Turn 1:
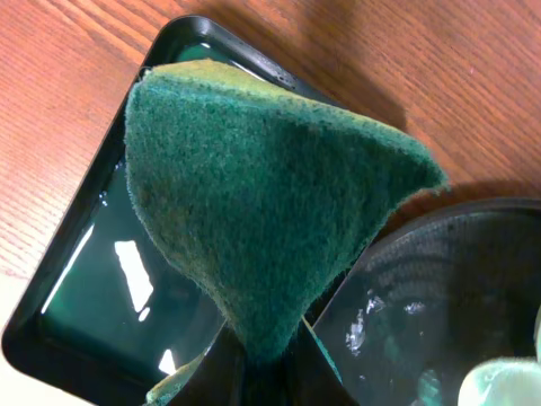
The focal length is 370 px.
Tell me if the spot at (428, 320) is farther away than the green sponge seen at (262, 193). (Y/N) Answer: Y
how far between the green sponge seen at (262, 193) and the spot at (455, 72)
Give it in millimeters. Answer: 265mm
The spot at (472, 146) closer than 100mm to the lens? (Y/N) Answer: N
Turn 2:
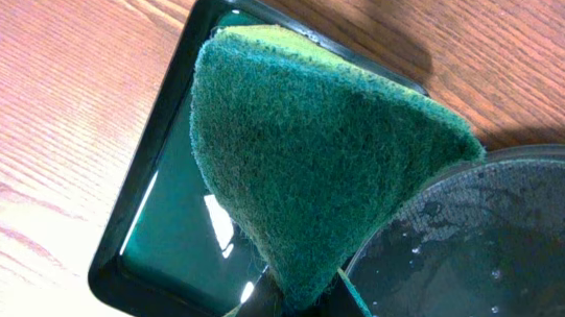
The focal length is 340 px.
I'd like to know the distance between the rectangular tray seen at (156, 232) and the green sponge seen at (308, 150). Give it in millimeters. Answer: 283mm
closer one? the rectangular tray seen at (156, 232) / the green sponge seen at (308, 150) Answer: the green sponge
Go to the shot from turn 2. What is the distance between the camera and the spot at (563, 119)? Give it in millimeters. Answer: 270mm
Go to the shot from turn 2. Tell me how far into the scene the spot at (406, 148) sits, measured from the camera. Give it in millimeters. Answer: 65mm
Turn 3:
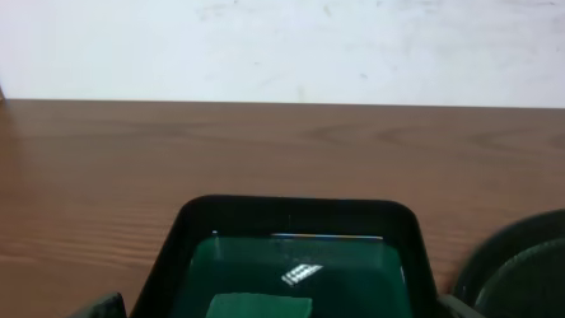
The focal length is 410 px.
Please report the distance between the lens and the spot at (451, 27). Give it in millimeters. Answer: 535mm
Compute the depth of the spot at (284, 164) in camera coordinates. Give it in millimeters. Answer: 470mm
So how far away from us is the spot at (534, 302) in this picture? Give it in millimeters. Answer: 288mm
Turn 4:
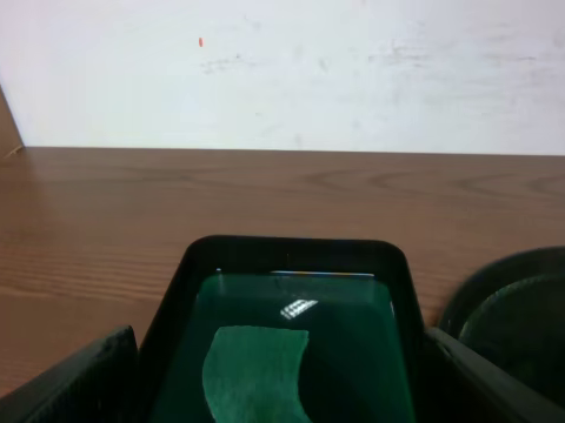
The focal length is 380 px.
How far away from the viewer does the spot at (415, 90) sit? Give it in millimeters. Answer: 541mm
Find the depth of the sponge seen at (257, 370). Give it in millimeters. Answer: 241mm
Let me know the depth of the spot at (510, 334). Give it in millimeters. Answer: 291mm
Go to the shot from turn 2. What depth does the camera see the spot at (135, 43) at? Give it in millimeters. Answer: 283mm
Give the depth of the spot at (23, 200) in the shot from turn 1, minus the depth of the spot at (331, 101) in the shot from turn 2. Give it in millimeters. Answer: 203mm
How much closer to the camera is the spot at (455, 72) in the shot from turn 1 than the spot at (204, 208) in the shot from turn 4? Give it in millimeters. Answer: 192mm
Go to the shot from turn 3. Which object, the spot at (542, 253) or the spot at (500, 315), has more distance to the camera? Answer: the spot at (542, 253)
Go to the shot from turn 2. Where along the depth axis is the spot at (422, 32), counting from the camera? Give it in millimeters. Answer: 265mm
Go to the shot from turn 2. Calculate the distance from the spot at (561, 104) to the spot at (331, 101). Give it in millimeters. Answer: 304mm
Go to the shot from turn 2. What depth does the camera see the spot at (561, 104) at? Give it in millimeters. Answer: 268mm
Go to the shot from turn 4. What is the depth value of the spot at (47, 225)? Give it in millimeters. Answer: 450mm
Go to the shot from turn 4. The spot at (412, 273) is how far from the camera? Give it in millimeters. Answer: 362mm
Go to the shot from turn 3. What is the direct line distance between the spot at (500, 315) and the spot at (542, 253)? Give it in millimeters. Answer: 82mm
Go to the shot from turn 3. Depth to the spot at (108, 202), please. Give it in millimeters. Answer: 417mm
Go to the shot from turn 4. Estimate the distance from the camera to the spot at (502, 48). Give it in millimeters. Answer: 503mm
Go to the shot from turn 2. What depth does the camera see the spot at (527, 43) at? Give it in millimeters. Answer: 261mm
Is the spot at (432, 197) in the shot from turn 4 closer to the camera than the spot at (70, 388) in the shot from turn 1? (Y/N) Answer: N
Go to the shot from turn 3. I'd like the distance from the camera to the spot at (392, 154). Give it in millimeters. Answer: 482mm
